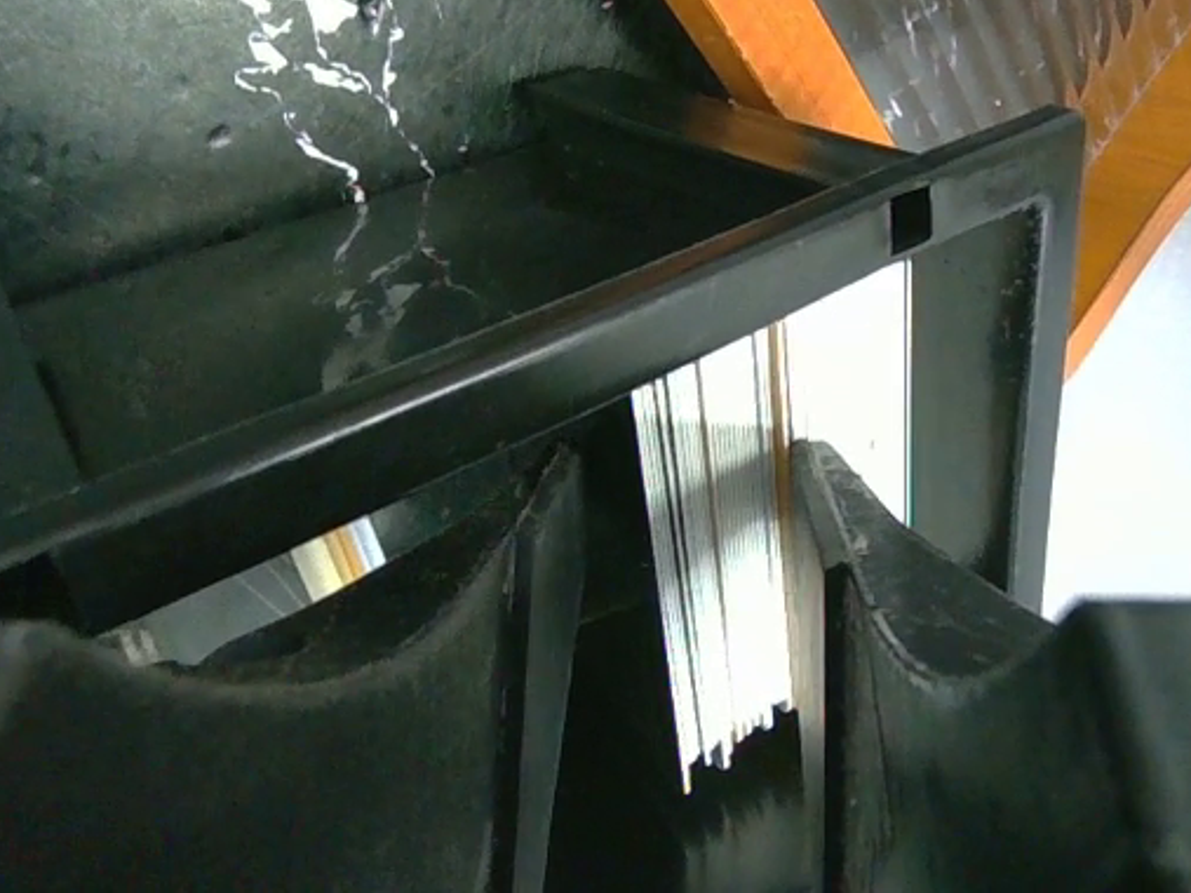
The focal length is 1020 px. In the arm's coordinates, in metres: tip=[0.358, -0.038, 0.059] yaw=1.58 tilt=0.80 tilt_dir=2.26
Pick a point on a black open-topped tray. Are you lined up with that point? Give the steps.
Black open-topped tray: at (97, 445)
Where the gripper would land if it went straight down: (685, 460)
Error right in the image: about -0.070 m
Error up in the image: about 0.025 m
Image right, in the arm's axes = (cos(yaw), sin(yaw)) = (cos(1.58), sin(1.58)) = (-0.009, 1.000)
Image up, in the arm's axes = (-sin(yaw), cos(yaw)) = (-1.000, -0.009)
Move = error right * image right + error up * image up = -0.070 * (-0.009, 1.000) + 0.025 * (-1.000, -0.009) = (-0.024, -0.070) m
Target = tip + move = (0.358, -0.038) + (-0.024, -0.070) = (0.334, -0.108) m
Length of the move = sqrt((-0.024)^2 + (-0.070)^2) = 0.074 m
Lined up (within 0.02 m)? 0.074 >= 0.02, so no
